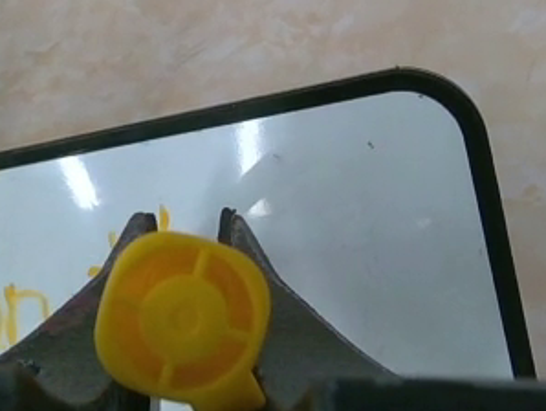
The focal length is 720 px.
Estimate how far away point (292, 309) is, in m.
0.099
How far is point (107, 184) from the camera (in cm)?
22.1
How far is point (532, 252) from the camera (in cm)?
29.2
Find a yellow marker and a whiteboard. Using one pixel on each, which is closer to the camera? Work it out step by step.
Yellow marker: pixel (184, 312), depth ≈ 7.6 cm
Whiteboard: pixel (354, 184), depth ≈ 19.4 cm
Compare the depths: 7.6 < 19.4
Answer: yellow marker
